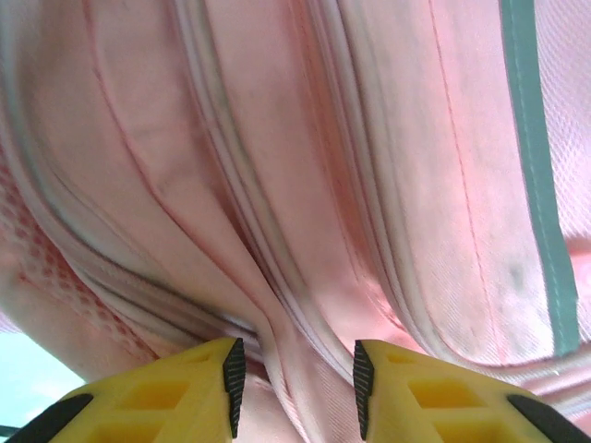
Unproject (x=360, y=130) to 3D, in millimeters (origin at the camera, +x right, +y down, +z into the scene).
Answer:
(16, -22, 86)

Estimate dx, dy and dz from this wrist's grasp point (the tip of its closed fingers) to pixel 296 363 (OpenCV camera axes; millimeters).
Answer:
(-1, 6, 12)

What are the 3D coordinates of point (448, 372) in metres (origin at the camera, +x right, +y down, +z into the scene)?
(0.031, 0.030, 0.072)

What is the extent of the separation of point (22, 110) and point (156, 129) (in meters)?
0.03

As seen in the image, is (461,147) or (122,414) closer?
(122,414)

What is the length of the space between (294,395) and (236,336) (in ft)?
0.08

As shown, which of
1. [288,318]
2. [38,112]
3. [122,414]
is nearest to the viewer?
[122,414]

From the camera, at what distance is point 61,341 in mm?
95

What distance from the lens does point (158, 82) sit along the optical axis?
8.9 cm

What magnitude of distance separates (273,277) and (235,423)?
3.7 cm

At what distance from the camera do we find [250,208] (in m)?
0.10

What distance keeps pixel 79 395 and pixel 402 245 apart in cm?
7.7

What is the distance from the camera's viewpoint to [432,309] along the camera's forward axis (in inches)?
4.00

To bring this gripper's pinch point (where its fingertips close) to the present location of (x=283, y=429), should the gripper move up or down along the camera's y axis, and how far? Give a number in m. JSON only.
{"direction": "down", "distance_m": 0.030}

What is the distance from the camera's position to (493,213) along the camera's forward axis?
10.1cm

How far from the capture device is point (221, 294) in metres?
0.10

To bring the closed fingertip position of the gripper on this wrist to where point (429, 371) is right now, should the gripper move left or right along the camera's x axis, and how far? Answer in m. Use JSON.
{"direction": "right", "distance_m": 0.026}

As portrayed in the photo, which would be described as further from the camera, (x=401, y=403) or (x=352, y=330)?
(x=352, y=330)

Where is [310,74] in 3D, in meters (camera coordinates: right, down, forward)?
(0.004, -0.036, 0.087)

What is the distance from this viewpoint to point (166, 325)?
0.10m

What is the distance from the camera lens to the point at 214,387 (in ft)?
0.22

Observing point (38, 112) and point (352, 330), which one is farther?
point (352, 330)

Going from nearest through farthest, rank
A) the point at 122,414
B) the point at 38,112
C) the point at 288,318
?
the point at 122,414 < the point at 38,112 < the point at 288,318

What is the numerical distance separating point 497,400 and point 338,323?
0.158 feet

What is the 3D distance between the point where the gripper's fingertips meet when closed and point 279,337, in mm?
11

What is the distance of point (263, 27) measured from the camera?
0.09 meters

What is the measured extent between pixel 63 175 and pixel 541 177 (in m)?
0.12
